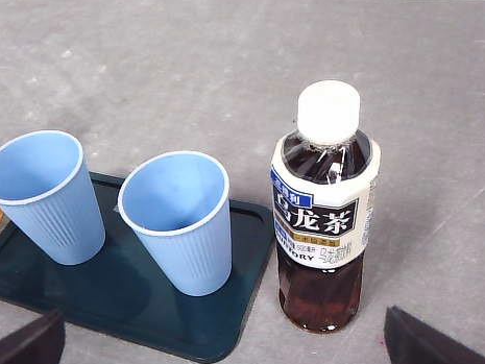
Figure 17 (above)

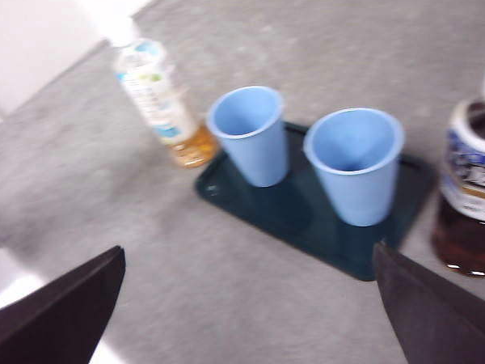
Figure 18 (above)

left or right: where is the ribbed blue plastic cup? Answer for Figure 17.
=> Left.
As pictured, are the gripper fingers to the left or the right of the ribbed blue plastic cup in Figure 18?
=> Left.
